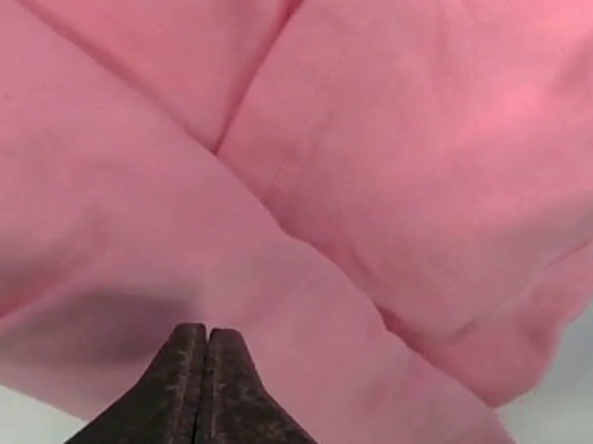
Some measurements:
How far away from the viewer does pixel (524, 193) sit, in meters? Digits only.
0.20
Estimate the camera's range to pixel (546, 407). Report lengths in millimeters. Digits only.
277
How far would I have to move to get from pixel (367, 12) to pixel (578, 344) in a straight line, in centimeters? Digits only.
15
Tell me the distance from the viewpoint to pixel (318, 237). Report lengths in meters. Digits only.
0.19
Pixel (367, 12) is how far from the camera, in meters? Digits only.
0.18
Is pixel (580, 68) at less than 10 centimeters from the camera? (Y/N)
N
